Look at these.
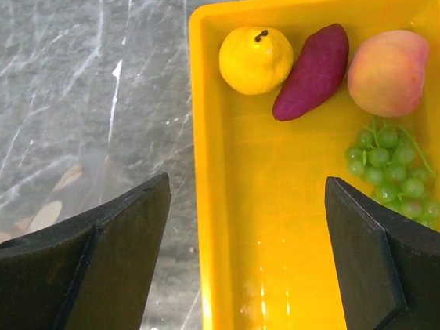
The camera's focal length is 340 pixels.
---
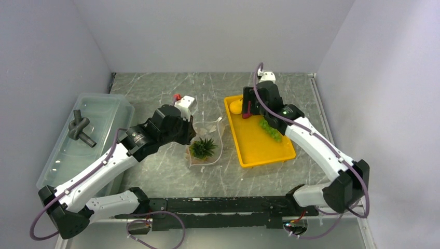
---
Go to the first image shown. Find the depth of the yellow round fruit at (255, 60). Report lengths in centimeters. ~30.8 centimeters.
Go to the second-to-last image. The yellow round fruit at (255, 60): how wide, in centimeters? ~7.4 centimeters.
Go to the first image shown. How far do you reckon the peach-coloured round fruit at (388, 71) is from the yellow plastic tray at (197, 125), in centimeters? ~17.8 centimeters.
